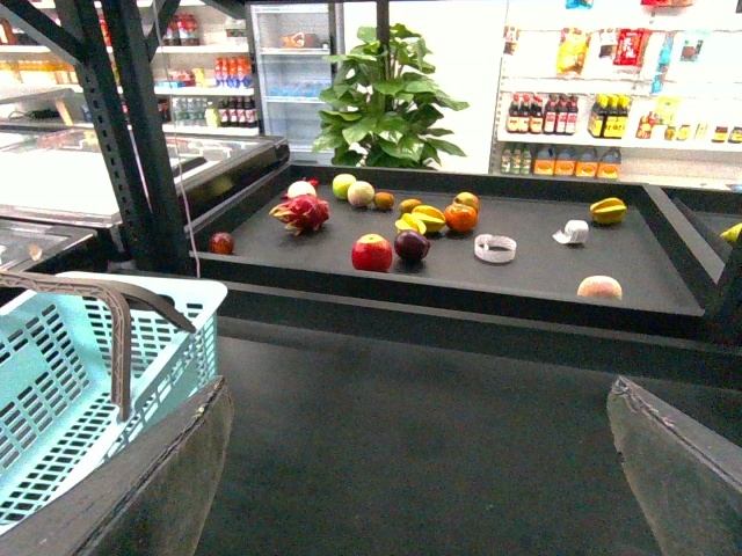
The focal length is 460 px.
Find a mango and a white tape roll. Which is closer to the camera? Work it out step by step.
Mango: at (601, 287), depth ≈ 90.9 cm
White tape roll: at (496, 247), depth ≈ 113.9 cm
Comparison: 90.9 < 113.9
Closer to the camera: mango
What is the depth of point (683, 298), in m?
0.940
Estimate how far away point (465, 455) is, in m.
0.619
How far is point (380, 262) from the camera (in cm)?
103.8
